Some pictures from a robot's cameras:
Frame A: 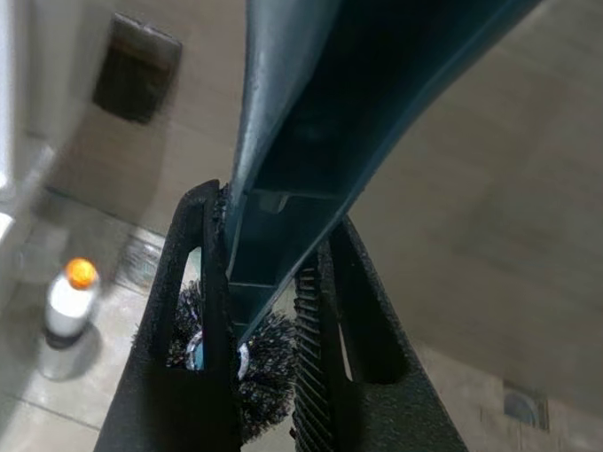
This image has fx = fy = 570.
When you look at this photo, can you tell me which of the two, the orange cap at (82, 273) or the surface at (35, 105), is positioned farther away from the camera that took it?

the orange cap at (82, 273)

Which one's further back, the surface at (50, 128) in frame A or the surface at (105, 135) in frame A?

the surface at (105, 135) in frame A

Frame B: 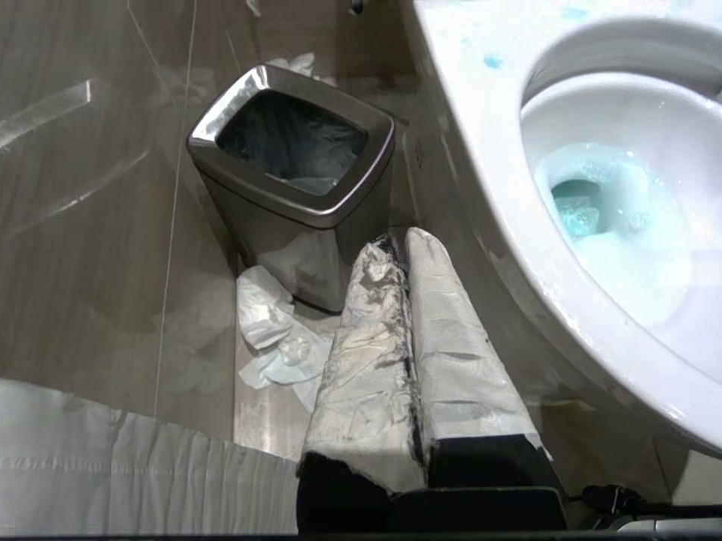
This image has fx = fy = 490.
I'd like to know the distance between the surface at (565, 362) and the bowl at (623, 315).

approximately 0.055 metres

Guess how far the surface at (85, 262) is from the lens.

approximately 0.394 metres

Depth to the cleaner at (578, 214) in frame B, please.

approximately 0.621 metres

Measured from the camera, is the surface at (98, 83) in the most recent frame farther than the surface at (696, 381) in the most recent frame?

yep

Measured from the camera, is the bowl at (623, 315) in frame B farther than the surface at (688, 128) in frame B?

nope

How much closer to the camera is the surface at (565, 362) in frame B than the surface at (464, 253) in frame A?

0.513 metres

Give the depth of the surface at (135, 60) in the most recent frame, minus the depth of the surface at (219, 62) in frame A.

-0.199 metres

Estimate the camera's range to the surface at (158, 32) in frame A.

approximately 0.697 metres

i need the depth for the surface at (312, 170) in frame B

approximately 0.760 metres

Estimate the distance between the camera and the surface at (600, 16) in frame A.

approximately 0.613 metres

